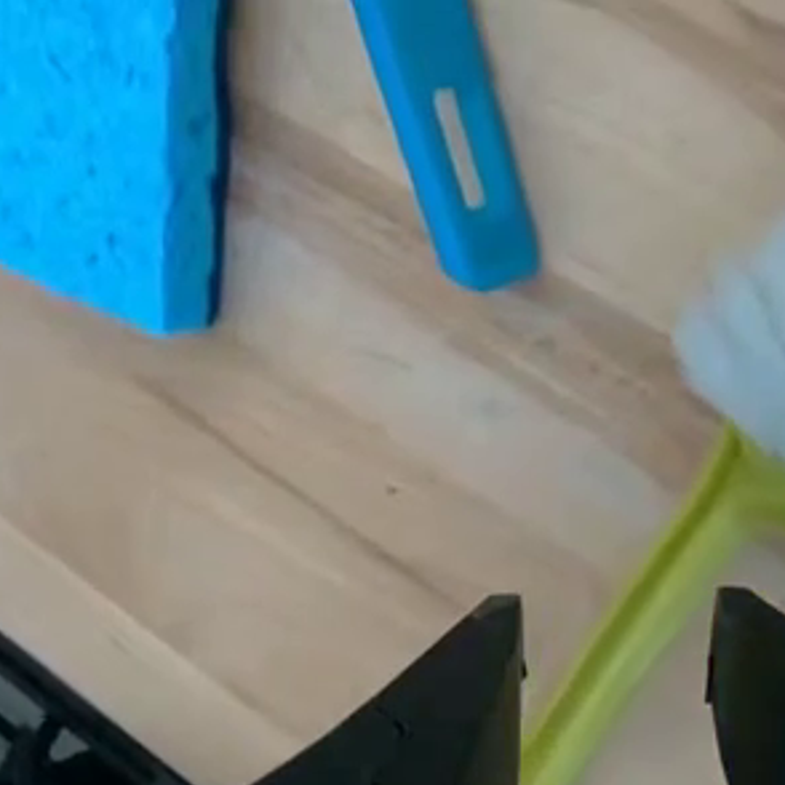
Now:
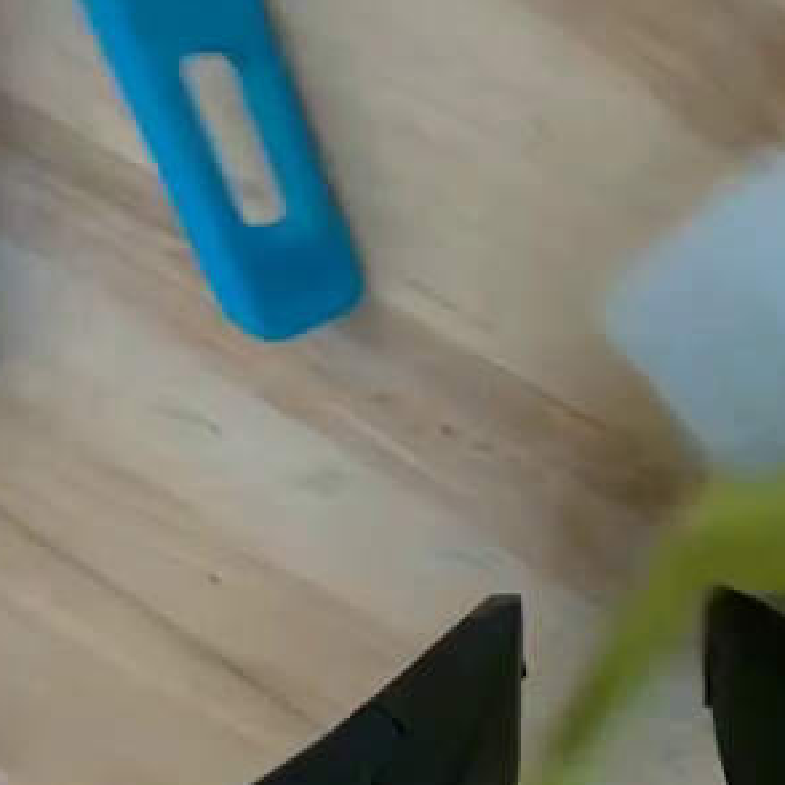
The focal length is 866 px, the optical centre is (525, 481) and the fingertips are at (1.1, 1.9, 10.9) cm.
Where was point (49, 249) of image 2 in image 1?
[289, 227]
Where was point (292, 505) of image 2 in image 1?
[463, 429]
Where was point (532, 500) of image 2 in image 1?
[655, 424]
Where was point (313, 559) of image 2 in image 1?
[474, 472]
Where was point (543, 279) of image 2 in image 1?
[672, 251]
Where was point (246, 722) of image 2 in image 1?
[404, 610]
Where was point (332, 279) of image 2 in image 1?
[518, 251]
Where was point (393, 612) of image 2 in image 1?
[537, 516]
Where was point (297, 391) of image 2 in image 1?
[476, 338]
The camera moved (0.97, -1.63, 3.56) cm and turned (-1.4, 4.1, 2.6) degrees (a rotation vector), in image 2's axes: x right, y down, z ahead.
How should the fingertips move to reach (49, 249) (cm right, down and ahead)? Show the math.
In image 1: (289, 227)
Lens distortion: small
Corrected for the turn = (289, 227) rotated by (1.4, -4.1, -2.6) degrees = (207, 210)
Parallax in x = 207 − 49 = 158 px
Pixels from centre = 207 − 525 = -318 px
Depth = (focal length × move right − pixels from centre × move ahead) ÷ parallax = (866 × 0.97 − (-318) × 3.56) ÷ 158 = (840.02 − (-1132.08)) ÷ 158 = 1972.1 ÷ 158 = 12.5 cm
Right of the camera = (x − centre x) × depth ÷ focal length = (49 − 525) × 12.5 ÷ 866 = -6.9 cm
Down from the camera = (y − centre y) × depth ÷ focal length = (249 − 481) × 12.5 ÷ 866 = -3.3 cm
Offset = (right, down, depth) − fingertips = (-6.9, -3.3, 12.5) − (1.1, 1.9, 10.9) = (-8.0, -5.2, 1.6) cm
Would the fingertips close on that exact spot? no
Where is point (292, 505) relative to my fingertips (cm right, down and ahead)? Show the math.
In image 1: (463, 429)
Lens distortion: small
Corrected for the turn = (463, 429) rotated by (1.4, -4.1, -2.6) degrees = (397, 412)
Parallax in x = 397 − 292 = 105 px
Pixels from centre = 397 − 525 = -128 px
Depth = (focal length × move right − pixels from centre × move ahead) ÷ parallax = (866 × 0.97 − (-128) × 3.56) ÷ 105 = (840.02 − (-455.68)) ÷ 105 = 1295.7 ÷ 105 = 12.3 cm
Right of the camera = (x − centre x) × depth ÷ focal length = (292 − 525) × 12.3 ÷ 866 = -3.3 cm
Down from the camera = (y − centre y) × depth ÷ focal length = (505 − 481) × 12.3 ÷ 866 = 0.3 cm
Offset = (right, down, depth) − fingertips = (-3.3, 0.3, 12.3) − (1.1, 1.9, 10.9) = (-4.4, -1.6, 1.4) cm
Would the fingertips close on that exact spot? no
